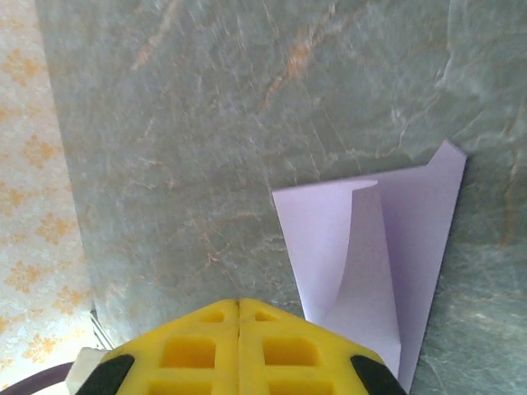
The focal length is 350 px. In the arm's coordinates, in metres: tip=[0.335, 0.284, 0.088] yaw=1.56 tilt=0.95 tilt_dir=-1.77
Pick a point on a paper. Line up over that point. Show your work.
Paper: pixel (373, 258)
Going straight down, the gripper lands at: (352, 265)
Gap right in the picture ≈ 0.005 m
Gap up in the picture ≈ 0.003 m
Picture right, in the arm's axes = (cos(yaw), sin(yaw)) = (cos(1.56), sin(1.56)) = (0.011, 1.000)
Picture up, in the arm's axes = (-sin(yaw), cos(yaw)) = (-1.000, 0.011)
Move = gap right · picture right + gap up · picture up = 0.005 · (0.011, 1.000) + 0.003 · (-1.000, 0.011) = (-0.003, 0.005) m
New position = tip + move = (0.335, 0.284) + (-0.003, 0.005) = (0.332, 0.289) m
Length of the move = √((-0.003)² + 0.005²) = 0.006 m
Already lined up (within 0.02 m)? 0.006 < 0.02, so yes
